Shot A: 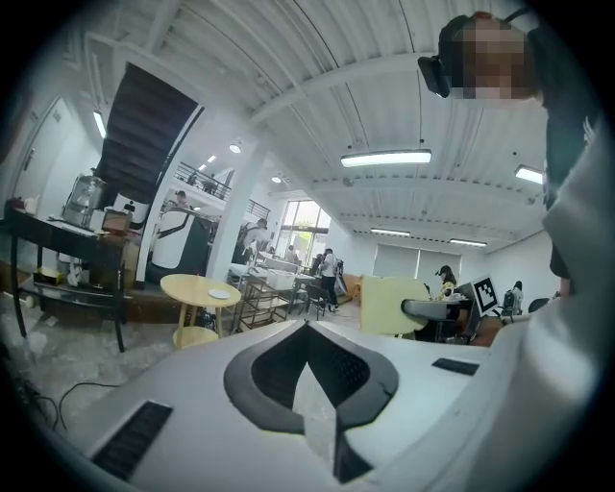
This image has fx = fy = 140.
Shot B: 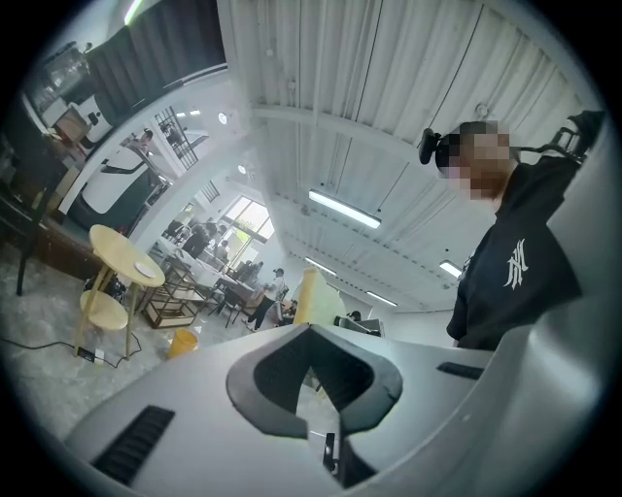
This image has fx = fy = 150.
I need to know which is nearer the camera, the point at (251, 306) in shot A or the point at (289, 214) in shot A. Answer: The point at (251, 306) in shot A
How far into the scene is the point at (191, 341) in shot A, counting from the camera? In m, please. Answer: 0.82m
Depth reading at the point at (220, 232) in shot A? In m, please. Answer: 1.68m
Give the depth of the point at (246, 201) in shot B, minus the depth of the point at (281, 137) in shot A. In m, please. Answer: 4.06m
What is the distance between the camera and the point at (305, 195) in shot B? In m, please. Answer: 2.80m
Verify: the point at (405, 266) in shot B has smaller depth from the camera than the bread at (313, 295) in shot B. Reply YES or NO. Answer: NO
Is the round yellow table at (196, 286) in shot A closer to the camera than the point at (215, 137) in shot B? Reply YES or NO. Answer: YES
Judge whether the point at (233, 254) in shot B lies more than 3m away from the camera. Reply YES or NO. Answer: YES
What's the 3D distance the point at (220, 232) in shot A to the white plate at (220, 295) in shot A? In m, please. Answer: 1.08m
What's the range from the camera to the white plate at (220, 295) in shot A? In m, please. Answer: 0.89m
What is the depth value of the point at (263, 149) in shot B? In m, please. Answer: 2.07m
